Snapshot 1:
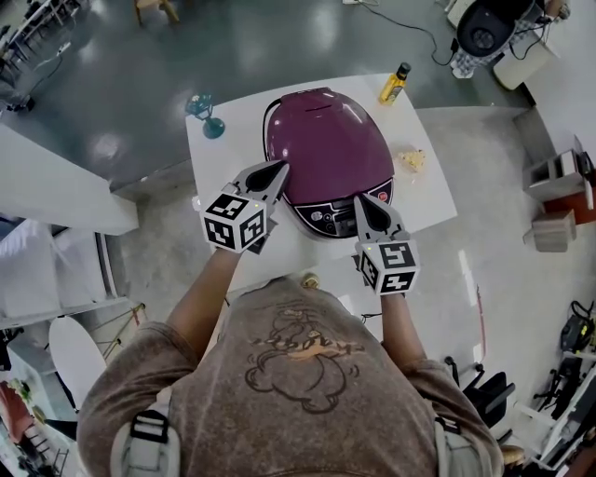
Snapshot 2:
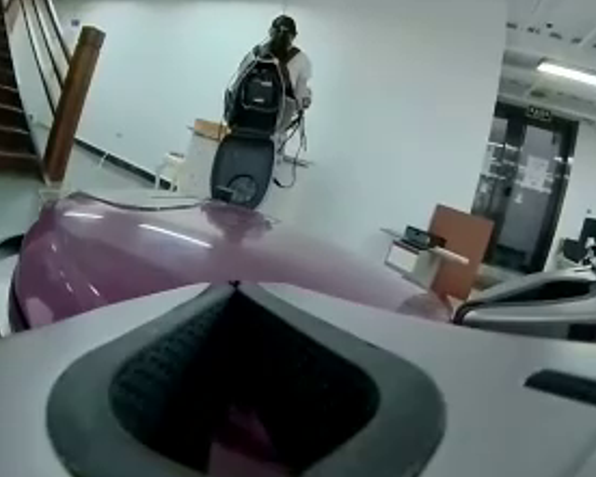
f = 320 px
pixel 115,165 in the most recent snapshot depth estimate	351 cm.
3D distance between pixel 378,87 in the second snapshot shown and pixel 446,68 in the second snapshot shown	57 cm.
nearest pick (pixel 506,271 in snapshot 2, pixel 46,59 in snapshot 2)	Pixel 46,59 in snapshot 2.
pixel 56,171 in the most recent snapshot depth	212 cm.
